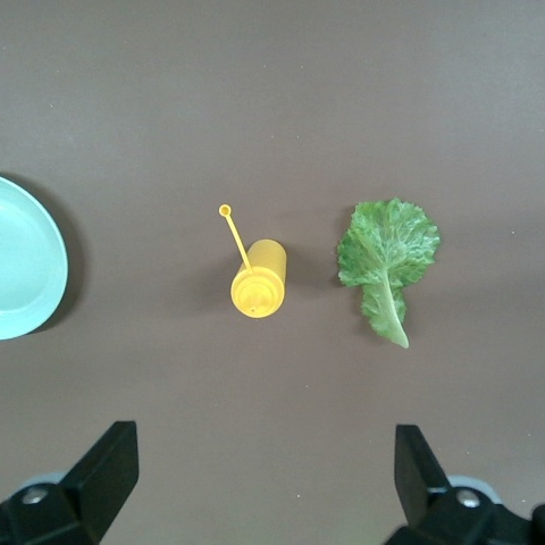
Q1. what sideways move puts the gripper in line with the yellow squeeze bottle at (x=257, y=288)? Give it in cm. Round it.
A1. left: 2

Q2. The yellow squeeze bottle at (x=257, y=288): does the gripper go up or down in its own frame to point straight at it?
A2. up

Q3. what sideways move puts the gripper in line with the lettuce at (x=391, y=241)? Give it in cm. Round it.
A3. right: 12

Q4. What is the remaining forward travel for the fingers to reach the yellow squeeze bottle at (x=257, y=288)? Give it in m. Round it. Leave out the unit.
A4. 0.22

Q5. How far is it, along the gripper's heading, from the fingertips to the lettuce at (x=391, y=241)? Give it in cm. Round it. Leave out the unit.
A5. 35

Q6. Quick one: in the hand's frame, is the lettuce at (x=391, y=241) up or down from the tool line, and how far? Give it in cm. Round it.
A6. up: 6

